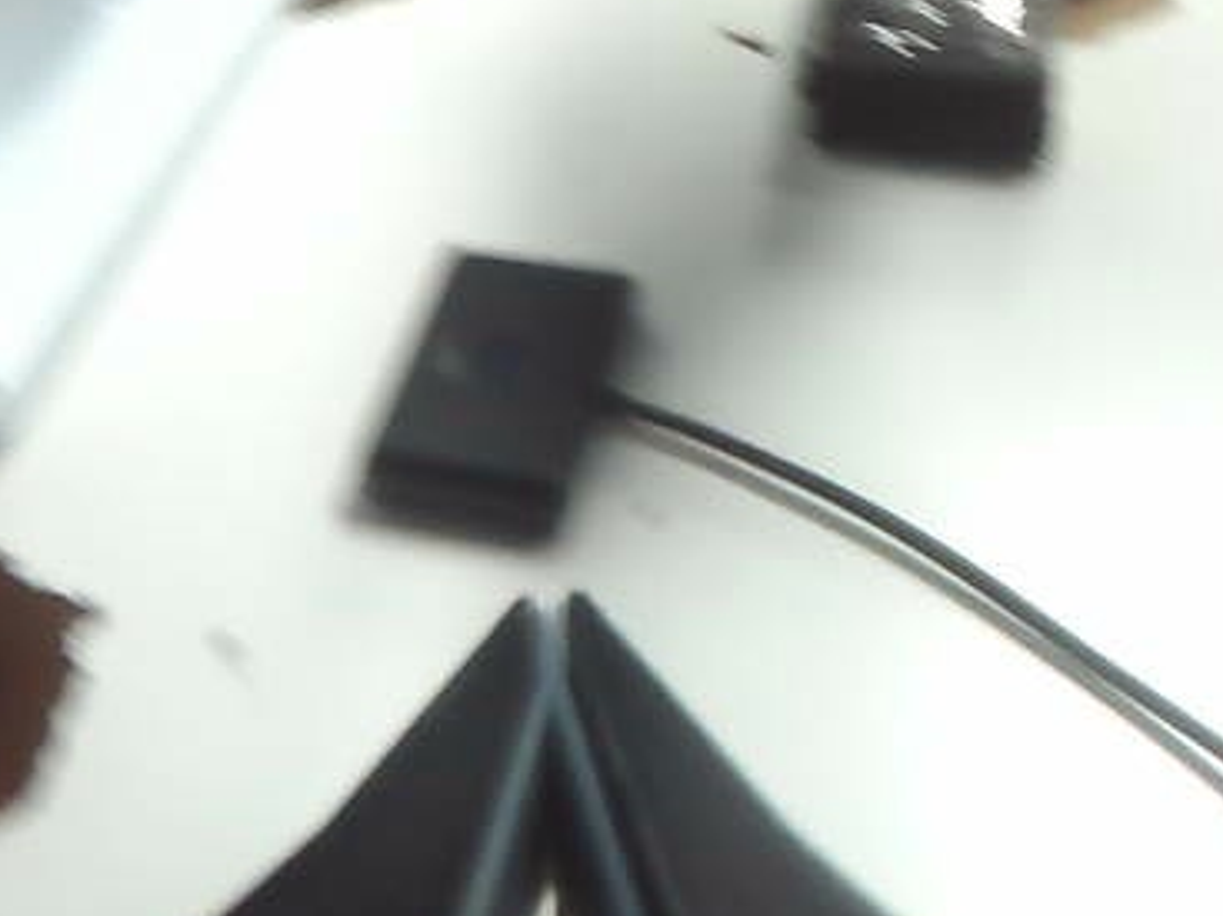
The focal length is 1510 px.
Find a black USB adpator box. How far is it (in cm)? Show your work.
Position in the image: (494, 414)
Edges: (450, 522), (554, 266)
Apparent size = √((554 − 450)² + (522 − 266)²) = 276 px
Physical size ≈ 6.7 cm
Depth = focal length × physical size / apparent size = 1510 × 6.7 / 276 = 36.7 cm
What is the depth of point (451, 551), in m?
0.349
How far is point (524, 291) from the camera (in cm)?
36.5
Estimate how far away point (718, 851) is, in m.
0.072
